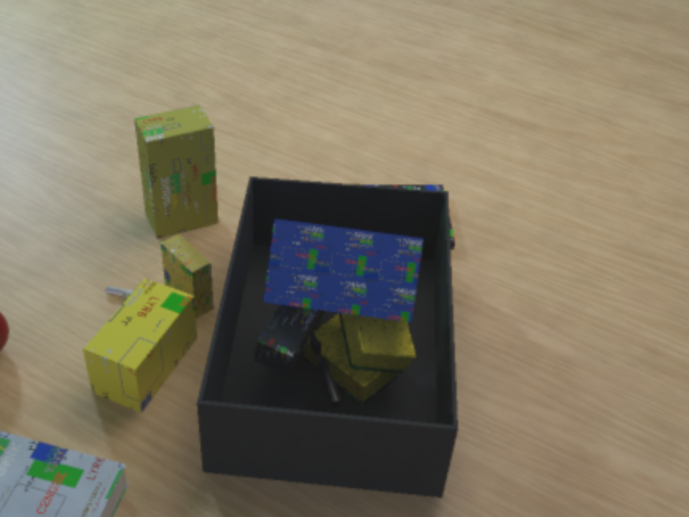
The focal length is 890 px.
Find out if pixel <150, 342> is farther than 24 inches from the camera
True or false?
true
Answer this for the image: pixel <210, 223> closer to the camera than pixel <395, 336>? True or false?
false
what depth is the box at <140, 344> at
Measure in inches. A rough figure will do. Tell me briefly.
The depth at the box at <140, 344> is 39 inches.
Which of pixel <653, 206> and pixel <309, 183> is the camera farther from? Answer in a sentence.
Of the two, pixel <653, 206> and pixel <309, 183>, the farther is pixel <653, 206>.
How far apart are pixel <199, 175> and the box at <140, 344> in real space, point to point? Measure in inches. A rough figure will do. Answer in a sentence.
The 3D distance between pixel <199, 175> and the box at <140, 344> comes to 12 inches.
How far is pixel <309, 183> located from pixel <210, 223>? Measure in inches. A rough figure will do. Tell me briefly.
The 3D distance between pixel <309, 183> and pixel <210, 223> comes to 7 inches.
